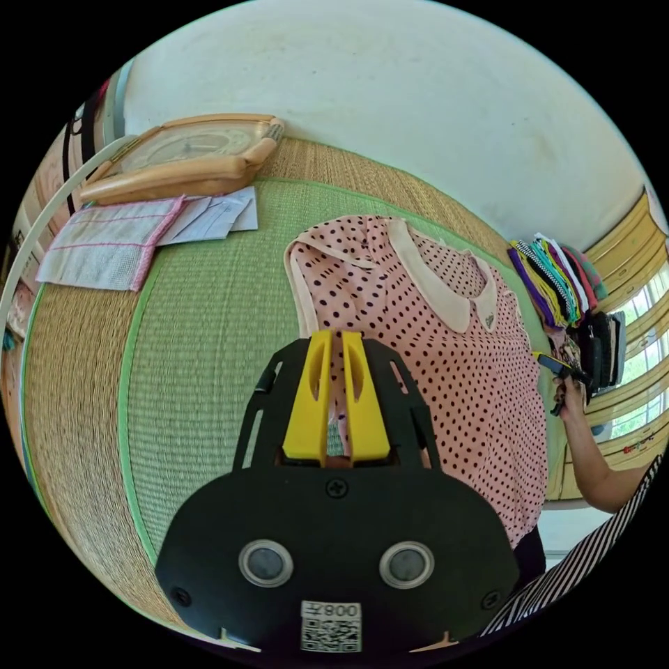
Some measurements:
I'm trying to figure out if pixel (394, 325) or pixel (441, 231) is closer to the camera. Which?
pixel (394, 325)
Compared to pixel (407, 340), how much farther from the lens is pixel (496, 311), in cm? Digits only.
16.2
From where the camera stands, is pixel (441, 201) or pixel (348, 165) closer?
pixel (348, 165)
